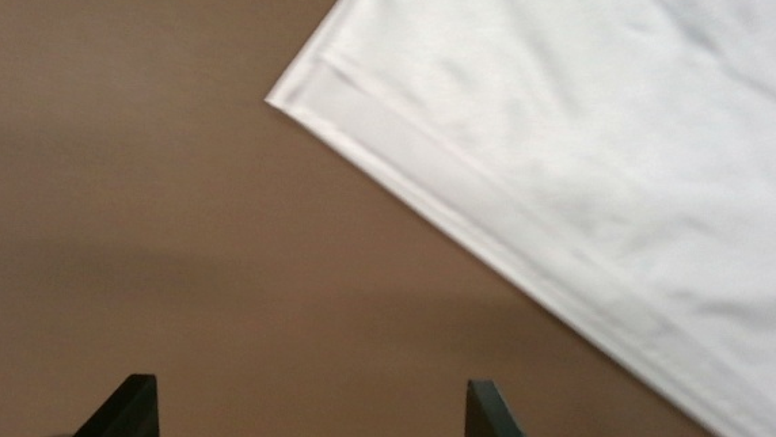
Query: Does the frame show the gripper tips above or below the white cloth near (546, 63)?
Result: below
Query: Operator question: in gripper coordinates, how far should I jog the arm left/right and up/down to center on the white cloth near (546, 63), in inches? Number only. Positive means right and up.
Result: (5.3, 5.3)
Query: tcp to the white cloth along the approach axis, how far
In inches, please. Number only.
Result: 6.9
